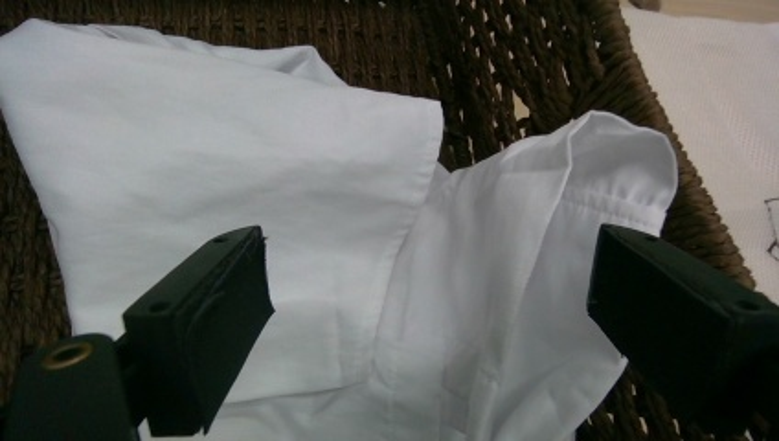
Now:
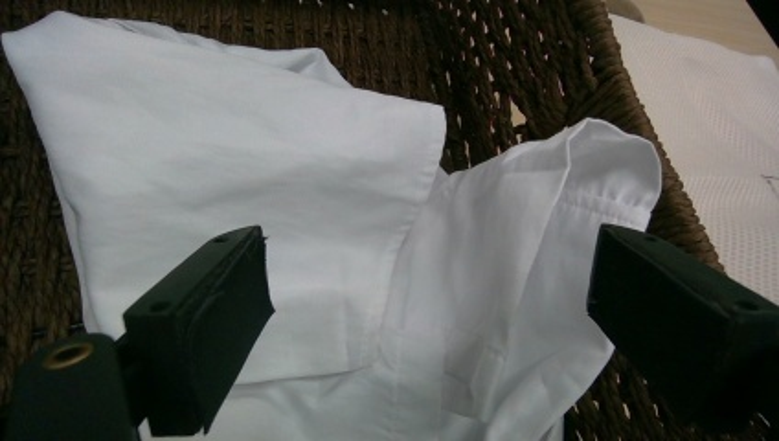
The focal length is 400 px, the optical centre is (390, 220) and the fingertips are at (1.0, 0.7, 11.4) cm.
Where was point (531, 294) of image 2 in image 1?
[535, 300]
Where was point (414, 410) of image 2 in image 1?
[410, 429]
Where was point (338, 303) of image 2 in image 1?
[330, 315]
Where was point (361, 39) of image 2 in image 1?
[356, 34]
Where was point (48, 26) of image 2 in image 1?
[20, 35]
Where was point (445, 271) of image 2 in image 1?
[446, 276]
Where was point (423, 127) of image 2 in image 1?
[419, 125]
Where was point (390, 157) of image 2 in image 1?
[383, 158]
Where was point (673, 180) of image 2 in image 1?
[690, 176]
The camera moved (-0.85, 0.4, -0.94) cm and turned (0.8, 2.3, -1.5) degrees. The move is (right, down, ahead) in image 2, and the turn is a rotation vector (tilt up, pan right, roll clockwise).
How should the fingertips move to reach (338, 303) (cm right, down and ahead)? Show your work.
Match in image 1: (330, 315)
Lens distortion: small
With the camera's turn undone = (330, 315) rotated by (-0.8, -2.3, 1.5) degrees = (311, 320)
Parallax in x = 311 - 338 = -27 px
Pixels from centre = 311 - 390 = -79 px
Depth = (focal length * move right - pixels from centre * move ahead) / parallax = (400 * (-0.85) - (-79) * (-0.94)) / (-27) = (-340 - 74.26) / (-27) = -414.26 / (-27) = 15.3 cm
Right of the camera = (x - centre x) * depth / focal length = (338 - 390) * 15.3 / 400 = -2.0 cm
Down from the camera = (y - centre y) * depth / focal length = (303 - 220) * 15.3 / 400 = 3.2 cm
From the fingertips = (right, down, depth) - fingertips = (-2.0, 3.2, 15.3) - (1.0, 0.7, 11.4) = (-3.0, 2.5, 3.9) cm
Between the fingers? no
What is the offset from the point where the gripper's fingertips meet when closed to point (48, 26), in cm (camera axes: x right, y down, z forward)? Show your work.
Match in image 1: (20, 35)
Lens distortion: small
With the camera's turn undone = (20, 35) rotated by (-0.8, -2.3, 1.5) degrees = (-3, 25)
Parallax in x = -3 - 48 = -51 px
Pixels from centre = -3 - 390 = -393 px
Depth = (focal length * move right - pixels from centre * move ahead) / parallax = (400 * (-0.85) - (-393) * (-0.94)) / (-51) = (-340 - 369.42) / (-51) = -709.42 / (-51) = 13.9 cm
Right of the camera = (x - centre x) * depth / focal length = (48 - 390) * 13.9 / 400 = -11.9 cm
Down from the camera = (y - centre y) * depth / focal length = (26 - 220) * 13.9 / 400 = -6.7 cm
From the fingertips = (right, down, depth) - fingertips = (-11.9, -6.7, 13.9) - (1.0, 0.7, 11.4) = (-12.9, -7.4, 2.5) cm
Between the fingers? no
